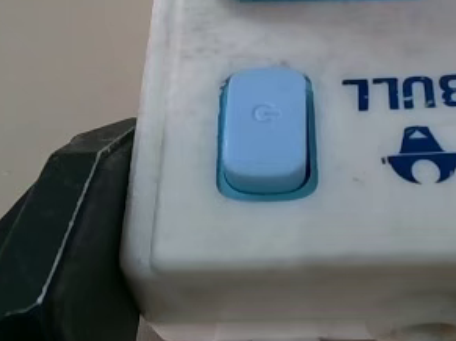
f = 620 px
Do you know how wide the blue switch is? (Unit: centimeters) No need to be exact. Answer: 1 cm.
From this vantage point, how far off is the blue switch? (Unit: centimeters) No need to be exact. Answer: 8 cm.
i need the depth for the power strip
(Unit: centimeters) No need to be exact. Answer: 8 cm.
